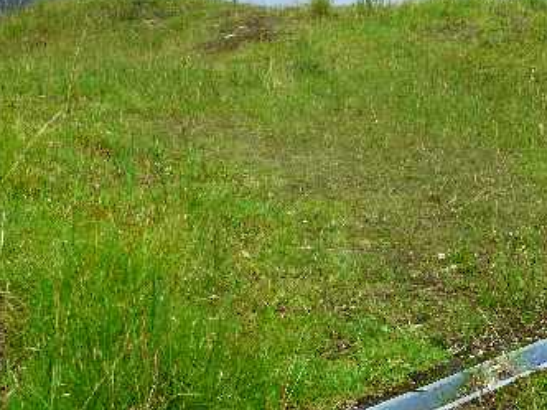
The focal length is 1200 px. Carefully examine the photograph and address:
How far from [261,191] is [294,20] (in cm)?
623

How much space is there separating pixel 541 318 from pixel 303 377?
4.43ft

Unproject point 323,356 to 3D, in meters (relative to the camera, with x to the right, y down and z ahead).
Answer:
(0.22, 0.65, 5.16)

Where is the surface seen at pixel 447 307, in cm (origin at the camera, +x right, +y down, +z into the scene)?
(83, 49, 571)

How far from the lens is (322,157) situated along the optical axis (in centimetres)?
838

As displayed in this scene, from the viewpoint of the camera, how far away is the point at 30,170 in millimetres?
7088

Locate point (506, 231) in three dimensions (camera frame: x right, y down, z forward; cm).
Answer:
(132, 15, 672)

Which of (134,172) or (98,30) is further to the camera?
(98,30)

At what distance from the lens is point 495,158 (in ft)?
27.0

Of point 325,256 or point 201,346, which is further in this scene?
point 325,256

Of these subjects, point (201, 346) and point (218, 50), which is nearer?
point (201, 346)

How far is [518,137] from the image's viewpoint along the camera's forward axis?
8.64 meters

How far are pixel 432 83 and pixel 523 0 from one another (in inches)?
125

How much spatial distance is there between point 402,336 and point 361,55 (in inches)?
257

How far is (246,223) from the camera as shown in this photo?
6748 millimetres

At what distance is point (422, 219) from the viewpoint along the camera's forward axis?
6.99 meters

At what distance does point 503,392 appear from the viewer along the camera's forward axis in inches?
189

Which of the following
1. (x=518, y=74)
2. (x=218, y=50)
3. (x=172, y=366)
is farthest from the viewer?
(x=218, y=50)

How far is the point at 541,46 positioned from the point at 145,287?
281 inches

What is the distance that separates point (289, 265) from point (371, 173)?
1.96m

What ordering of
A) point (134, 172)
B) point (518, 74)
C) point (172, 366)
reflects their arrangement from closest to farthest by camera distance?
point (172, 366) < point (134, 172) < point (518, 74)

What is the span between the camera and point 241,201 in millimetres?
7079

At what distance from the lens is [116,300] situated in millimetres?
5058
